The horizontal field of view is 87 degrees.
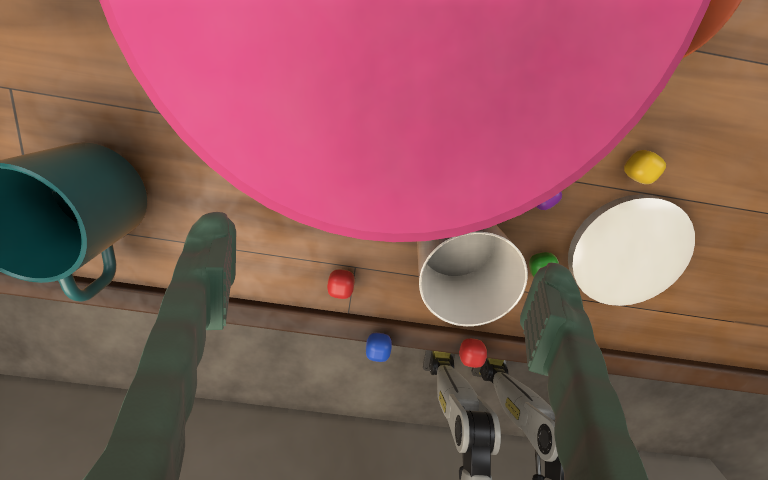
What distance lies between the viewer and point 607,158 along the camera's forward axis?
1.293 feet

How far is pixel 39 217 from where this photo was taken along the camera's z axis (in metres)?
0.383

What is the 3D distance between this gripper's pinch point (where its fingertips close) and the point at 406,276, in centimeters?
27.2

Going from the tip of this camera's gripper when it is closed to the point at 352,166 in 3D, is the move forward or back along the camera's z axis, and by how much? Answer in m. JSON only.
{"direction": "forward", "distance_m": 0.104}

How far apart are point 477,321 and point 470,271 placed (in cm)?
7.9

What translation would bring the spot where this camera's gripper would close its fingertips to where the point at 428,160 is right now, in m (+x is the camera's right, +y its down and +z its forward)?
(0.030, -0.068, 0.103)

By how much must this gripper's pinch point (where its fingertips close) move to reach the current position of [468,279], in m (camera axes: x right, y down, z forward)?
(0.088, 0.028, 0.249)

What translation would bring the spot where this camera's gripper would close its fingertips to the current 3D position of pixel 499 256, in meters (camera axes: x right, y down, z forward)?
(0.115, 0.003, 0.229)

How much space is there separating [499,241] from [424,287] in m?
0.094

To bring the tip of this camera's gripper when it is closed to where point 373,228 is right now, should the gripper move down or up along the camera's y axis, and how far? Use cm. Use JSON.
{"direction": "up", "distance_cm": 2.2}

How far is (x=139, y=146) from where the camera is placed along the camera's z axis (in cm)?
38.9

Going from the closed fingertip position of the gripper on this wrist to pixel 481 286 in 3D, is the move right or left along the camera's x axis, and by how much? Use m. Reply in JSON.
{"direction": "right", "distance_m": 0.097}

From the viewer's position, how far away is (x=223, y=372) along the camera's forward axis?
4.978ft

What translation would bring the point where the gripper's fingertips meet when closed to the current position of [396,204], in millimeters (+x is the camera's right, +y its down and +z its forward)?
(9, -39, 115)

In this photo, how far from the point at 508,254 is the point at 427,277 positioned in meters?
0.080

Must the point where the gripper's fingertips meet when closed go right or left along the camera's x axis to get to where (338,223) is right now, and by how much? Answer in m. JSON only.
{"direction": "left", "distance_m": 0.034}

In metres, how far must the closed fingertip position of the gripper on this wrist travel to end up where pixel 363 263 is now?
0.264

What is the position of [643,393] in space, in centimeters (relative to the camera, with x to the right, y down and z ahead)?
(99.9, 59.1, 156.3)

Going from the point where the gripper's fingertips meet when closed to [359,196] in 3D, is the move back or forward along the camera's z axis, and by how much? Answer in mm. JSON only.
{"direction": "forward", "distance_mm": 113}

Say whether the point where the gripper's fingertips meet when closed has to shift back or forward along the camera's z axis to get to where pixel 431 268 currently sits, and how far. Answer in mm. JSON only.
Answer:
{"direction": "forward", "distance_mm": 255}
